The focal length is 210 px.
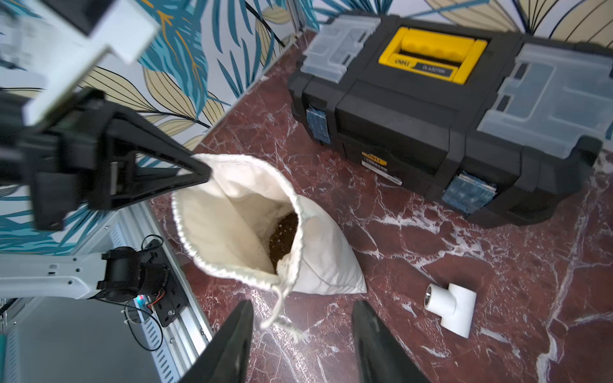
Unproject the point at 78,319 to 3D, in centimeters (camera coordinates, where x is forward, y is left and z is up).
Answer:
(55.6, 57.8, -31.7)

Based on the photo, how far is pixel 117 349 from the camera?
0.494 metres

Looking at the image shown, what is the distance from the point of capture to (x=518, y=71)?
0.259 meters

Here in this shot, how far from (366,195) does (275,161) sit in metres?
0.239

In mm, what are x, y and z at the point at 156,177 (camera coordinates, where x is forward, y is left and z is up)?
(195, 131, 9)

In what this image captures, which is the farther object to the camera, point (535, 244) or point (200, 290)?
point (200, 290)

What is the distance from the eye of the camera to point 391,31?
340 millimetres

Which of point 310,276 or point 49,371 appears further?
point 49,371

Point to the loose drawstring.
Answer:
(278, 306)

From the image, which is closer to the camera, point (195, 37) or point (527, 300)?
point (527, 300)

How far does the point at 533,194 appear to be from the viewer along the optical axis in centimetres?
23.4

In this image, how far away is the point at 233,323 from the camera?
7.8 cm

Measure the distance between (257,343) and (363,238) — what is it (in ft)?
0.907

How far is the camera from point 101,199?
16.2 cm

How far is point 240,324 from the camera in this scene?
0.079 meters

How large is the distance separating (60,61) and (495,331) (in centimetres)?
54.2

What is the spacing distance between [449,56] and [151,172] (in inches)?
15.66

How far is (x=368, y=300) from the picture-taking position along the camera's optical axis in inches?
15.03
